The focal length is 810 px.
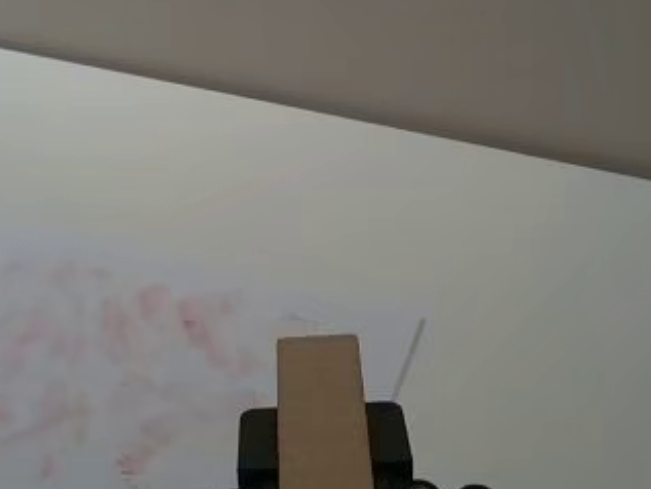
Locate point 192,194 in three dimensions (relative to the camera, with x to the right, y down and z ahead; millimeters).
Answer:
(-68, -26, 410)

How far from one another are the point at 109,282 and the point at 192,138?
0.421 feet

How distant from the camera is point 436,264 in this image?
37.1cm

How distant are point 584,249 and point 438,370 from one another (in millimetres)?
108

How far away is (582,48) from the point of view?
0.408 m

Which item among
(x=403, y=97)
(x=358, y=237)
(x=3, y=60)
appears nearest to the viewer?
(x=358, y=237)

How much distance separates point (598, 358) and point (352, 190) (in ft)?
0.492

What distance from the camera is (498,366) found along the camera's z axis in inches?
12.69

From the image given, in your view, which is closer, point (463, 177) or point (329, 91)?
point (463, 177)

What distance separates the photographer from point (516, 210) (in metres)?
0.403

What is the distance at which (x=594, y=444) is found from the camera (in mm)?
294

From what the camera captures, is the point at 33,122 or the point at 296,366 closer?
the point at 296,366

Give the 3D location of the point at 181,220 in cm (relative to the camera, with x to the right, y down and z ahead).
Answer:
(-7.0, -1.2, 39.2)

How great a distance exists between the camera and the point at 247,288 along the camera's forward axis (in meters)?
0.355

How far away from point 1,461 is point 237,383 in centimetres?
8.8

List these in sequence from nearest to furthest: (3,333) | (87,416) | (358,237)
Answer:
(87,416), (3,333), (358,237)

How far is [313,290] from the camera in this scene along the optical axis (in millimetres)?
355

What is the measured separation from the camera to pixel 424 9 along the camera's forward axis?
0.427 metres

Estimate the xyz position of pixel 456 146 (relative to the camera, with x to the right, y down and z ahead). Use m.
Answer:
(0.073, -0.054, 0.450)

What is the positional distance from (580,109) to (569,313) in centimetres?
13.2

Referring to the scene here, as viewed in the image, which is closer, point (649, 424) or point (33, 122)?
point (649, 424)

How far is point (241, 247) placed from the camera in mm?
377

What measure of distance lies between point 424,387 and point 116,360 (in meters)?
0.120
